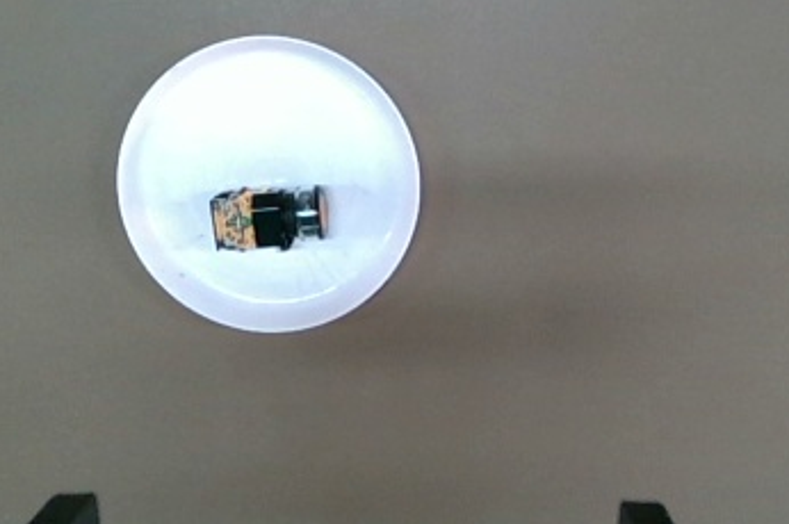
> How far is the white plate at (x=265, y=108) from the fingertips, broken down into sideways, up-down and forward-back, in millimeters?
Getting the fingertips onto the white plate at (x=265, y=108) requires moving 85 mm left, 73 mm up and 398 mm forward.
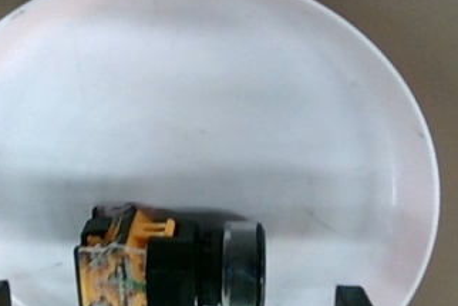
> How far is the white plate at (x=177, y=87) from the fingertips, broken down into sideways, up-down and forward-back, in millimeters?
Getting the fingertips onto the white plate at (x=177, y=87) requires moving 2 mm left, 59 mm up and 39 mm forward.
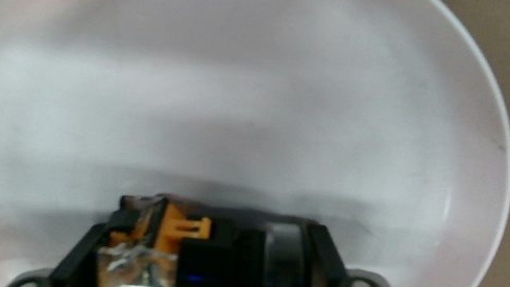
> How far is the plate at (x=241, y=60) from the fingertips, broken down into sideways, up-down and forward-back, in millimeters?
Getting the fingertips onto the plate at (x=241, y=60) requires moving 11 mm right, 74 mm up and 31 mm back.
